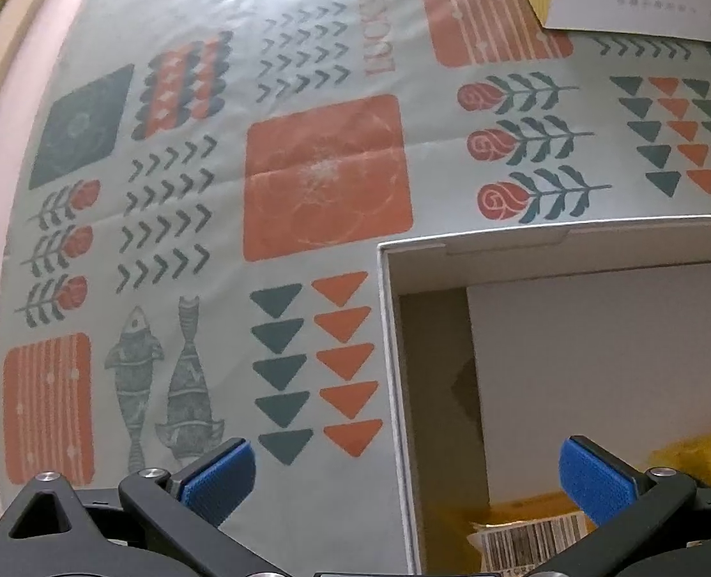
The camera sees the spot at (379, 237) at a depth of 11 inches.
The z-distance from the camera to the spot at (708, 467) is 6 inches.
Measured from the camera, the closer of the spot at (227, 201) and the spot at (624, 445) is the spot at (624, 445).
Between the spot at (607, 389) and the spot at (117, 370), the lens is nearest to the spot at (607, 389).
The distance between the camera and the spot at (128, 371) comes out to 11 inches.
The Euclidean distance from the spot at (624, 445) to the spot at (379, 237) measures 7 inches.
